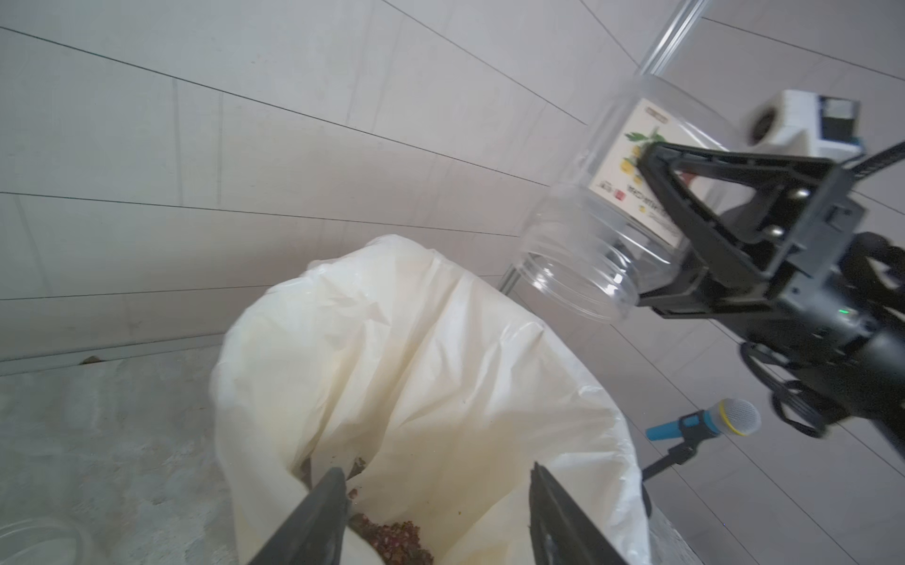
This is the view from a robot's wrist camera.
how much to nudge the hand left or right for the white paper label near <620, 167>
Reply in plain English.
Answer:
The side-to-side move that centers the gripper on the white paper label near <620, 167> is 11.5 centimetres right.
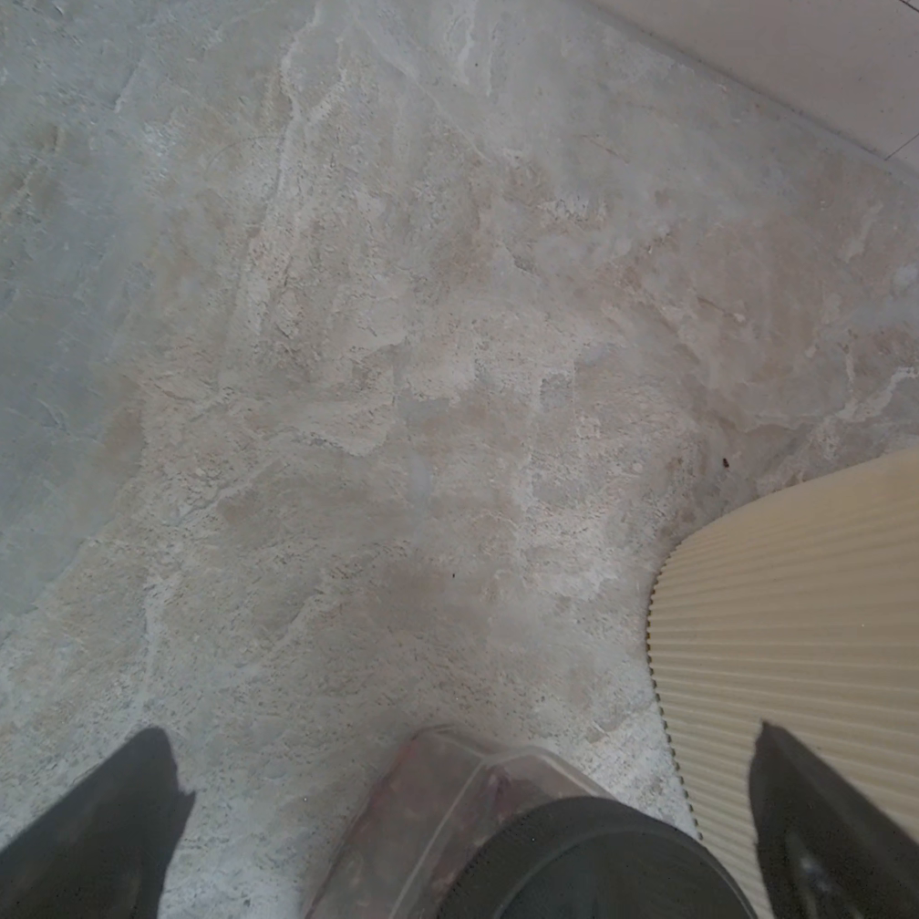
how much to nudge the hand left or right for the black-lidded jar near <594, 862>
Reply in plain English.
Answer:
The side-to-side move that centers the gripper on the black-lidded jar near <594, 862> is 2.6 centimetres right.
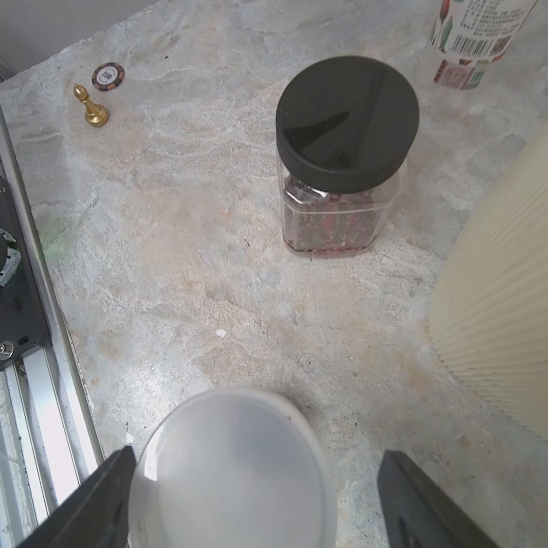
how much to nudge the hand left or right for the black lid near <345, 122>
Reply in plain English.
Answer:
The side-to-side move that centers the gripper on the black lid near <345, 122> is 5.3 centimetres right.
